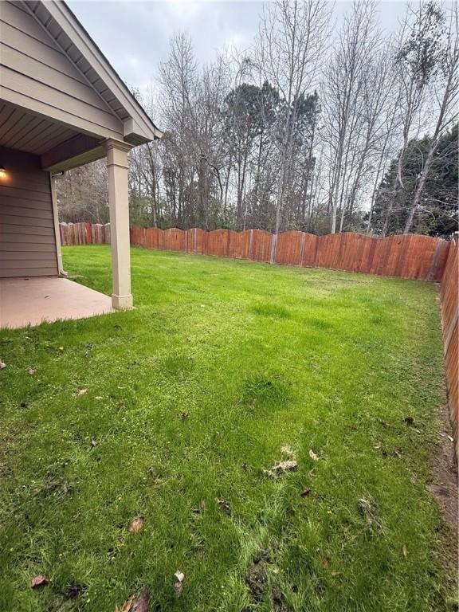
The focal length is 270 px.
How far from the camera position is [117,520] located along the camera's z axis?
4.23 feet

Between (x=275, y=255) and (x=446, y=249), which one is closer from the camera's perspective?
(x=446, y=249)

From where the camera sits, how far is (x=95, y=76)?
10.7 feet

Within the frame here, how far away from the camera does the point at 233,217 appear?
18203mm

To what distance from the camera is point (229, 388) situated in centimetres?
238

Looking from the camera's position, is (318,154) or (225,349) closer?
(225,349)

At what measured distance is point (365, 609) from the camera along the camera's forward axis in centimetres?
102

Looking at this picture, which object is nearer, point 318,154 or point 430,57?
point 430,57

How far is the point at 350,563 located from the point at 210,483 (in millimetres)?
718

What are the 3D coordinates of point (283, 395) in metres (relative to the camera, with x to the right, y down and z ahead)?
(0.46, 0.77, 2.32)

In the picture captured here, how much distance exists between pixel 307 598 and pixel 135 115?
4819 mm

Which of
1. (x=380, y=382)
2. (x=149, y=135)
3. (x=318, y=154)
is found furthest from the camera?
(x=318, y=154)

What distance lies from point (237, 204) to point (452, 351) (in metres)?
17.2

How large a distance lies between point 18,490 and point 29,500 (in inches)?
4.0

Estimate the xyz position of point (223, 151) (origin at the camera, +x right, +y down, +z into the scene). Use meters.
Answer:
(-0.38, -9.74, 17.03)

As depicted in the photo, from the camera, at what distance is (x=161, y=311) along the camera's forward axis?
4.27 m

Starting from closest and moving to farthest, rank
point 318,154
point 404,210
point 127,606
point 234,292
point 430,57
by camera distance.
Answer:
point 127,606, point 234,292, point 430,57, point 404,210, point 318,154

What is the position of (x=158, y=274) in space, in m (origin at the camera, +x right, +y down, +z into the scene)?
(-1.93, -0.86, 7.40)

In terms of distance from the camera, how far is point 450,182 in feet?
40.9

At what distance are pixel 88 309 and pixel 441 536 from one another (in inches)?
171

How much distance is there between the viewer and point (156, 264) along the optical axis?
9742 millimetres

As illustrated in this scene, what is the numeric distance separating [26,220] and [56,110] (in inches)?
144

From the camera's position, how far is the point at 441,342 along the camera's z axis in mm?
3756
